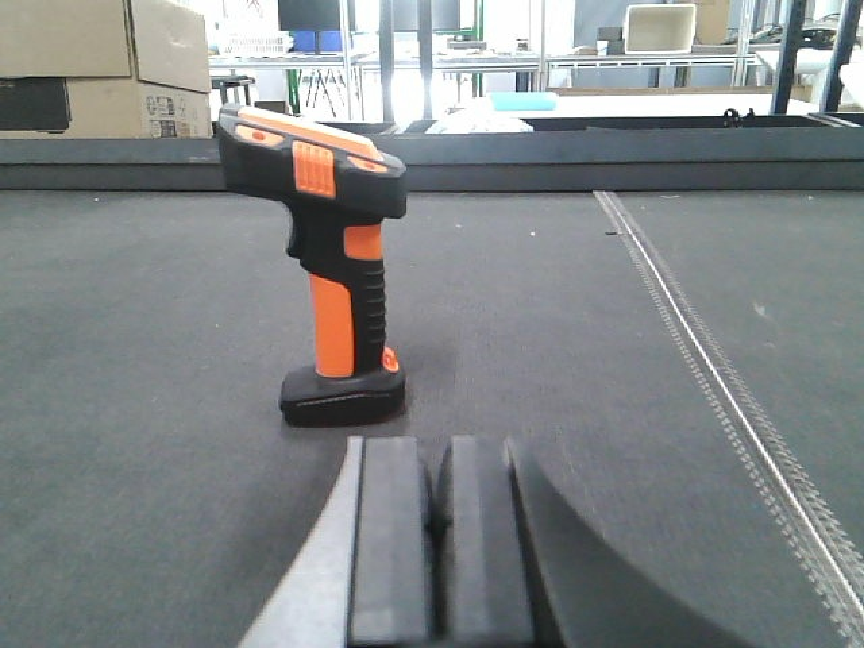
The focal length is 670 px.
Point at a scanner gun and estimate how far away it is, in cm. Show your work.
Pixel: (331, 258)
Edge pixels: (309, 121), (320, 425)
Size in pixels = √((320 − 309)² + (425 − 121)²) = 304 px
Actual size ≈ 18.1 cm
Depth = focal length × actual size / size in pixels = 670 × 18.1 / 304 = 39.9 cm
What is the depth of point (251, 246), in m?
0.766
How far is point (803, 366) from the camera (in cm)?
46.8
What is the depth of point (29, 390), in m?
0.471
